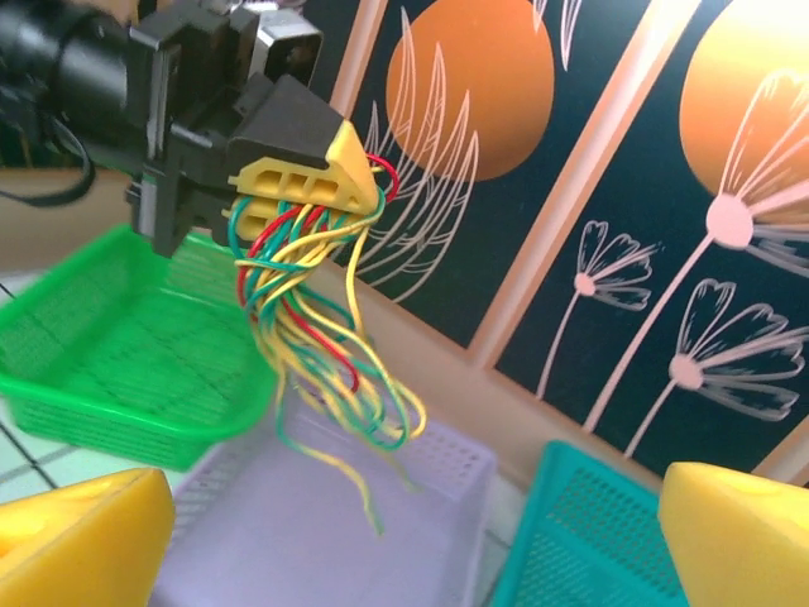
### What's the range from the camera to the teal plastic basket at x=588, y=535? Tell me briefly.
I'd estimate 60.9 cm.

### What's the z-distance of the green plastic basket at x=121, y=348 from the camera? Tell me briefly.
Close to 61.3 cm.

